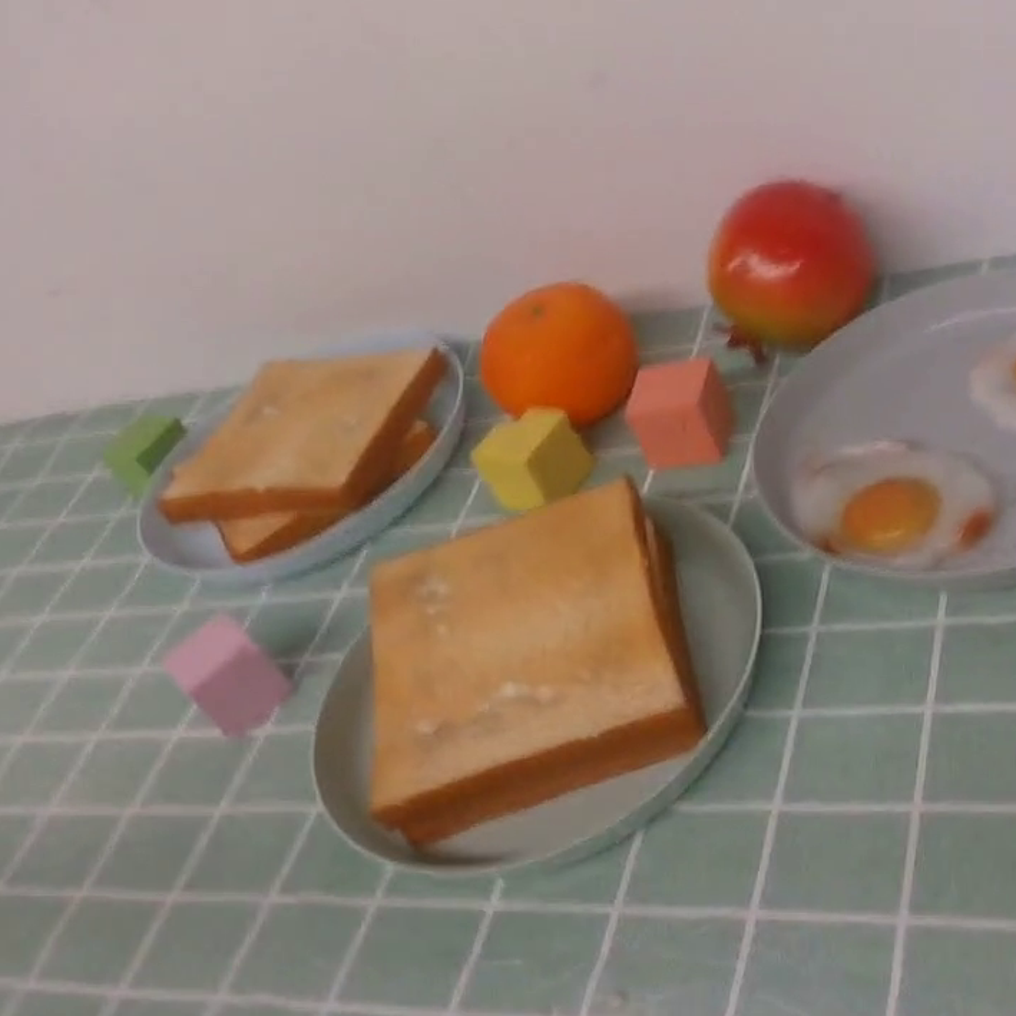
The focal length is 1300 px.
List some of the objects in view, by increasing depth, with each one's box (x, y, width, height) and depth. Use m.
- toasted bread slice: [370, 477, 336, 370], 0.469 m
- fried egg: [790, 441, 207, 128], 0.504 m
- gray plate: [312, 499, 449, 377], 0.511 m
- pink cube: [163, 616, 129, 121], 0.549 m
- pink cube: [625, 357, 109, 112], 0.569 m
- red pomegranate: [708, 179, 169, 184], 0.570 m
- yellow cube: [471, 408, 122, 104], 0.583 m
- orange fruit: [479, 282, 160, 146], 0.610 m
- toasted bread slice: [216, 420, 220, 143], 0.641 m
- toasted bread slice: [158, 347, 286, 176], 0.663 m
- gray plate: [138, 330, 326, 255], 0.676 m
- green cube: [103, 413, 82, 86], 0.714 m

